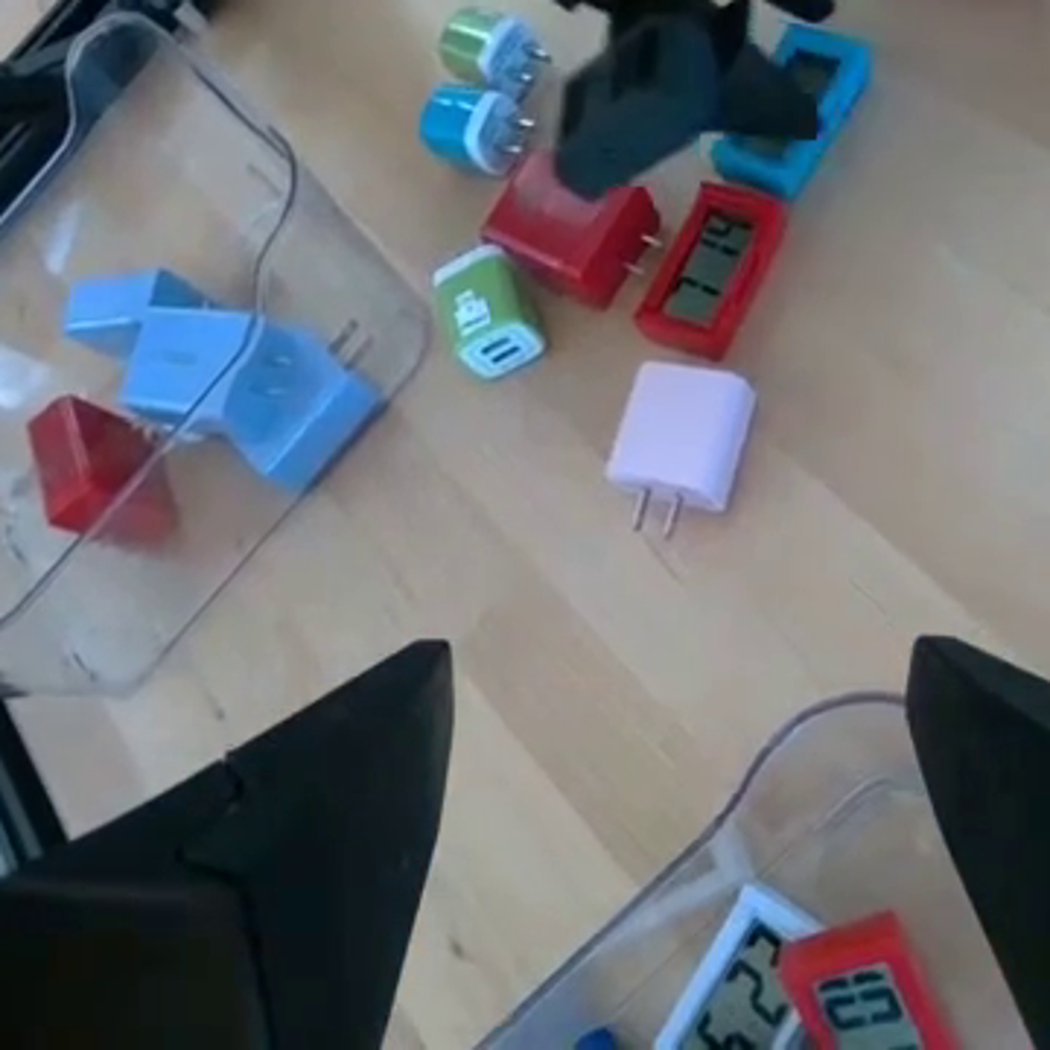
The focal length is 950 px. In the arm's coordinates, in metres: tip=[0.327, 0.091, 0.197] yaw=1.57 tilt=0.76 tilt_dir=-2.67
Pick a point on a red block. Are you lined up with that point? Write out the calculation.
Red block: at (570, 237)
Spot straight below the gripper: (904, 766)
Offset right in the picture ≈ -0.105 m
Offset up in the picture ≈ 0.199 m
Picture right, in the arm's axes = (cos(yaw), sin(yaw)) = (cos(1.57), sin(1.57)) = (0.001, 1.000)
Picture up, in the arm's axes = (-sin(yaw), cos(yaw)) = (-1.000, 0.001)
Move = offset right × picture right + offset up × picture up = -0.105 × (0.001, 1.000) + 0.199 × (-1.000, 0.001) = (-0.199, -0.105) m
Target = tip + move = (0.327, 0.091) + (-0.199, -0.105) = (0.128, -0.014) m
Distance to move = √((-0.199)² + (-0.105)²) = 0.225 m
Lined up (within 0.02 m)? 0.225 ≥ 0.02, so no
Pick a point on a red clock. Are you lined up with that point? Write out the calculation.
Red clock: at (850, 972)
Spot straight below the gripper: (904, 766)
Offset right in the picture ≈ -0.015 m
Offset up in the picture ≈ -0.056 m
Picture right, in the arm's axes = (cos(yaw), sin(yaw)) = (cos(1.57), sin(1.57)) = (0.001, 1.000)
Picture up, in the arm's axes = (-sin(yaw), cos(yaw)) = (-1.000, 0.001)
Move = offset right × picture right + offset up × picture up = -0.015 × (0.001, 1.000) + (-0.056) × (-1.000, 0.001) = (0.056, -0.015) m
Target = tip + move = (0.327, 0.091) + (0.056, -0.015) = (0.383, 0.076) m
Distance to move = √(0.056² + (-0.015)²) = 0.058 m
Lined up (within 0.02 m)? 0.058 ≥ 0.02, so no
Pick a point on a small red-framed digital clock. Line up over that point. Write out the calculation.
Small red-framed digital clock: at (707, 281)
Spot straight below the gripper: (904, 766)
Offset right in the picture ≈ -0.055 m
Offset up in the picture ≈ 0.176 m
Picture right, in the arm's axes = (cos(yaw), sin(yaw)) = (cos(1.57), sin(1.57)) = (0.001, 1.000)
Picture up, in the arm's axes = (-sin(yaw), cos(yaw)) = (-1.000, 0.001)
Move = offset right × picture right + offset up × picture up = -0.055 × (0.001, 1.000) + 0.176 × (-1.000, 0.001) = (-0.176, -0.055) m
Target = tip + move = (0.327, 0.091) + (-0.176, -0.055) = (0.151, 0.036) m
Distance to move = √((-0.176)² + (-0.055)²) = 0.184 m
Lined up before moving (within 0.02 m)? 0.184 ≥ 0.02, so no
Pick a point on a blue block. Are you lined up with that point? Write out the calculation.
Blue block: at (112, 301)
Spot straight below the gripper: (904, 766)
Offset right in the picture ≈ -0.317 m
Offset up in the picture ≈ 0.202 m
Picture right, in the arm's axes = (cos(yaw), sin(yaw)) = (cos(1.57), sin(1.57)) = (0.001, 1.000)
Picture up, in the arm's axes = (-sin(yaw), cos(yaw)) = (-1.000, 0.001)
Move = offset right × picture right + offset up × picture up = -0.317 × (0.001, 1.000) + 0.202 × (-1.000, 0.001) = (-0.202, -0.317) m
Target = tip + move = (0.327, 0.091) + (-0.202, -0.317) = (0.125, -0.226) m
Distance to move = √((-0.202)² + (-0.317)²) = 0.376 m
Lined up (within 0.02 m)? 0.376 ≥ 0.02, so no
